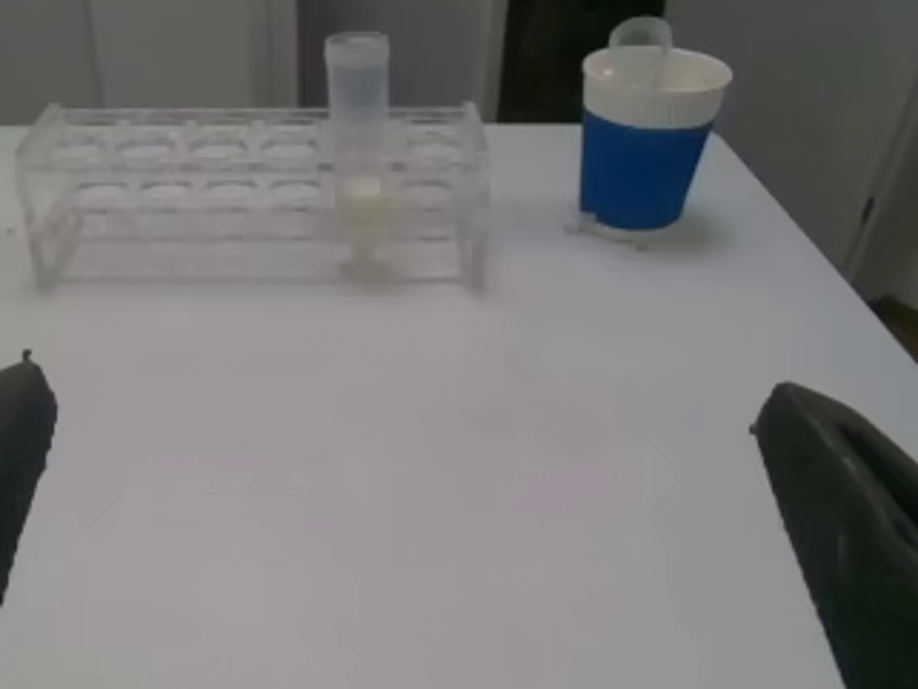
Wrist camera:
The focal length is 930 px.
Edge to edge, how wide is the cup at (656, 87)?
a: 6.6cm
b: 13.1cm
a: 6.6cm

How far away from the viewer does the cup at (656, 87) sit?
a: 50.4cm
b: 76.5cm
c: 116.2cm
a: 50.4cm

